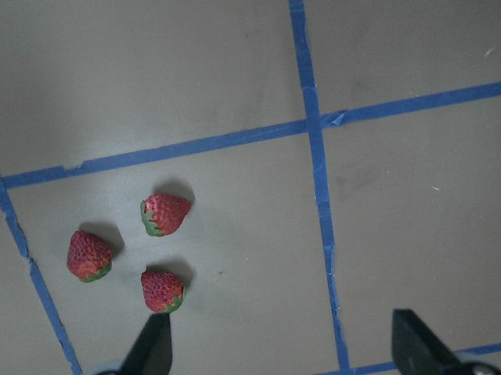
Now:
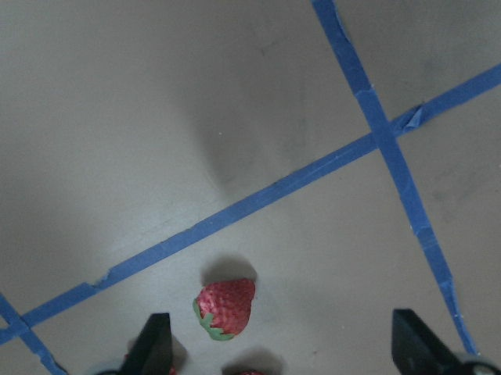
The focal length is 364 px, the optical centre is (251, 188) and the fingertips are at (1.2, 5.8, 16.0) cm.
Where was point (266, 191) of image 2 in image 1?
[219, 138]
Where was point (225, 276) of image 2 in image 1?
[170, 192]
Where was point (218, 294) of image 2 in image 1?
[162, 200]
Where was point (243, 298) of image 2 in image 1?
[179, 209]
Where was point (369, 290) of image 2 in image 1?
[273, 236]
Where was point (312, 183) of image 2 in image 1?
[254, 143]
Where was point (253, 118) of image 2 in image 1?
[225, 81]
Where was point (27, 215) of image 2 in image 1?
[33, 101]
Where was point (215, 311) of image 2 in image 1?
[156, 210]
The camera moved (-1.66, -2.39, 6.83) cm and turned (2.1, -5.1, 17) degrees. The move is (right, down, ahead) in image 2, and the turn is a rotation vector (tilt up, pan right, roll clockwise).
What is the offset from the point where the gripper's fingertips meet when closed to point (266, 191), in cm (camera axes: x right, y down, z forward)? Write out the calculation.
In image 1: (219, 138)
Lens distortion: small
With the camera's turn undone = (219, 138) rotated by (-2.1, 5.1, -17) degrees = (240, 158)
Shift in y = 158 - 191 = -33 px
Pixels from centre = 158 - 188 = -30 px
Depth = (focal length * move down - pixels from centre * move ahead) / shift = (364 * (-2.39) - (-30) * 6.83) / (-33) = (-869.96 - (-204.9)) / (-33) = -665.06 / (-33) = 20.2 cm
Right of the camera = (x - centre x) * depth / focal length = (266 - 251) * 20.2 / 364 = 0.8 cm
Down from the camera = (y - centre y) * depth / focal length = (191 - 188) * 20.2 / 364 = 0.2 cm
Offset = (right, down, depth) - fingertips = (0.8, 0.2, 20.2) - (1.2, 5.8, 16.0) = (-0.4, -5.6, 4.2) cm
Between the fingers? no
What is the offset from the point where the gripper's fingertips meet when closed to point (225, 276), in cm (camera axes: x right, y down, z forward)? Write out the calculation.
In image 1: (170, 192)
Lens distortion: small
With the camera's turn undone = (170, 192) rotated by (-2.1, 5.1, -17) degrees = (209, 223)
Shift in y = 223 - 276 = -53 px
Pixels from centre = 223 - 188 = 35 px
Depth = (focal length * move down - pixels from centre * move ahead) / shift = (364 * (-2.39) - 35 * 6.83) / (-53) = (-869.96 - 239.05) / (-53) = -1109.01 / (-53) = 20.9 cm
Right of the camera = (x - centre x) * depth / focal length = (225 - 251) * 20.9 / 364 = -1.5 cm
Down from the camera = (y - centre y) * depth / focal length = (276 - 188) * 20.9 / 364 = 5.1 cm
Offset = (right, down, depth) - fingertips = (-1.5, 5.1, 20.9) - (1.2, 5.8, 16.0) = (-2.7, -0.7, 4.9) cm
Between the fingers? no
